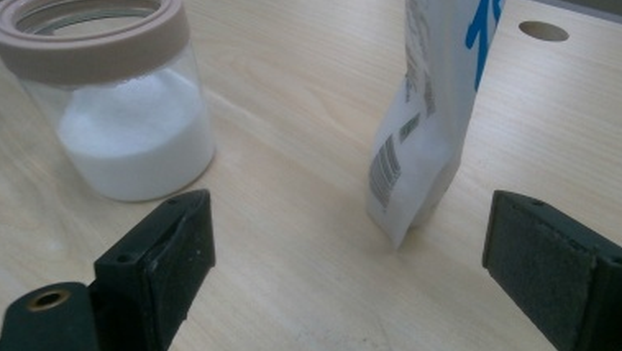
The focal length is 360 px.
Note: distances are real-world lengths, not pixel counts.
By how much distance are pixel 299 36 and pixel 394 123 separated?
21.0cm

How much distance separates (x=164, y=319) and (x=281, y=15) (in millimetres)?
372

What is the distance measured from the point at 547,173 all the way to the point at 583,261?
186mm

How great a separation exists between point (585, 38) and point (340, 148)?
30.9 cm

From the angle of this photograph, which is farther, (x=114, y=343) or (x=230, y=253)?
(x=230, y=253)

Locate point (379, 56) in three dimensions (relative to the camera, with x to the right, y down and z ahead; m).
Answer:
(0.062, -0.107, 0.323)

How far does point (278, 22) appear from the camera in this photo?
37.0cm

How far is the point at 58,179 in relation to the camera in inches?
8.53

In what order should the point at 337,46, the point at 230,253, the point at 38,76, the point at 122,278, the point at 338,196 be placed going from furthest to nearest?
the point at 337,46 > the point at 338,196 > the point at 230,253 > the point at 38,76 > the point at 122,278

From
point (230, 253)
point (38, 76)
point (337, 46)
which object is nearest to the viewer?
point (38, 76)

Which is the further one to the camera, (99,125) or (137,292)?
(99,125)

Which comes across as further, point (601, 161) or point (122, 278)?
point (601, 161)

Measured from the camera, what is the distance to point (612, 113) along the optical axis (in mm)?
268

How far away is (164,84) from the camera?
16.6 cm

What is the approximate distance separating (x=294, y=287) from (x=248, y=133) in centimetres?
11.8

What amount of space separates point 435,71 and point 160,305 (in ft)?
0.359

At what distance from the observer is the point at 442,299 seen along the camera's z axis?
164 millimetres

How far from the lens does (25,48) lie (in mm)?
139

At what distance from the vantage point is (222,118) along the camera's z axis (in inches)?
10.12

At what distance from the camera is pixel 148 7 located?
0.603ft

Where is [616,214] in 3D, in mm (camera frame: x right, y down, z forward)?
(176, 22, 201)

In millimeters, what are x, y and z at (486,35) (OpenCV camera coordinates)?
(53, -42, 106)

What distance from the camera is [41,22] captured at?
6.56 inches
